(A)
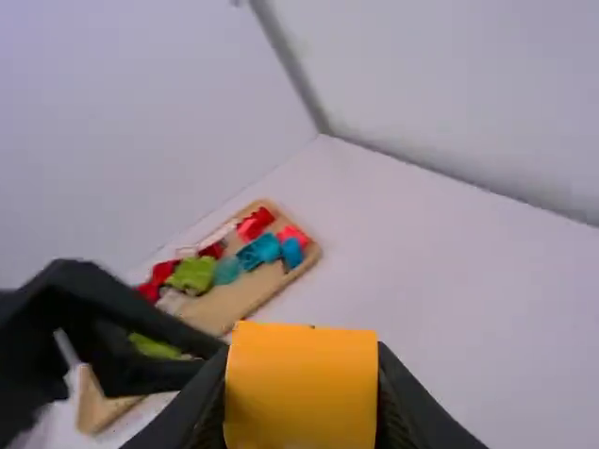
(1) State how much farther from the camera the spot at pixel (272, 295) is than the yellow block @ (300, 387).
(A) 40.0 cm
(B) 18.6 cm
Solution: (A)
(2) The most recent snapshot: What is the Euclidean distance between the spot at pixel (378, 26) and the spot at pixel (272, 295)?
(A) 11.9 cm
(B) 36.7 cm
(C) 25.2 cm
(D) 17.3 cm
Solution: (B)
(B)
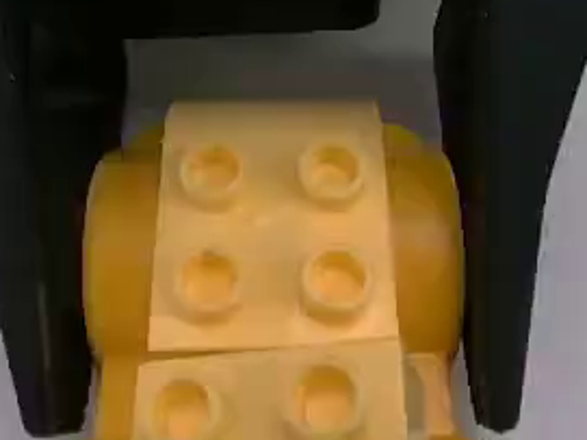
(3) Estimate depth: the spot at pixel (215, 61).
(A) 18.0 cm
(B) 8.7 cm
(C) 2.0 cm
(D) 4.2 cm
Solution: (A)
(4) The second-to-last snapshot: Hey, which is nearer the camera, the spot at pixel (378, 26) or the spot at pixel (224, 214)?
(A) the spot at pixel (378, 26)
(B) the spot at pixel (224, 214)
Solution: (A)
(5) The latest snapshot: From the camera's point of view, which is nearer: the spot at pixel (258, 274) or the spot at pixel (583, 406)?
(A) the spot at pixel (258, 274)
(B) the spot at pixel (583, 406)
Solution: (A)
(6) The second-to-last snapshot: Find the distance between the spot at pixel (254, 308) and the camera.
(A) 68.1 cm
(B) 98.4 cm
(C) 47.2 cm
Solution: (C)
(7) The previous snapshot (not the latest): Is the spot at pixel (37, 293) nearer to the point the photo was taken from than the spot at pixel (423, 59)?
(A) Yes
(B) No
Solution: (A)
